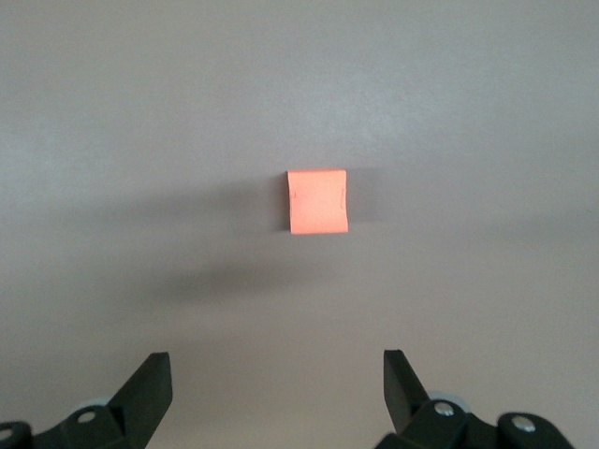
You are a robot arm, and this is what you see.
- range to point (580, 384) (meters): 0.473
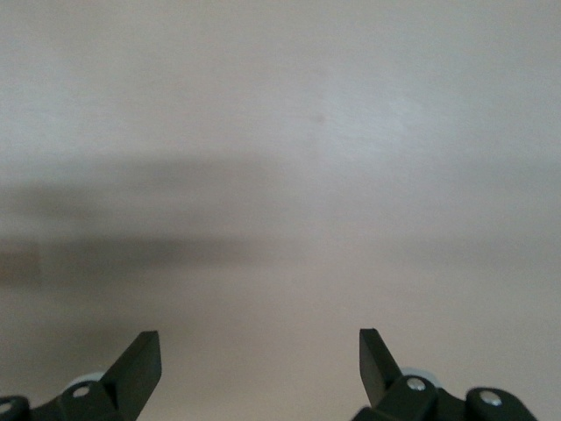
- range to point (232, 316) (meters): 0.398
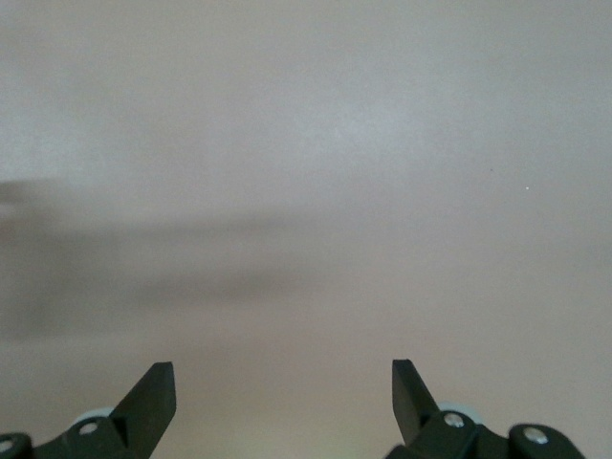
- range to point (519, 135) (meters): 0.571
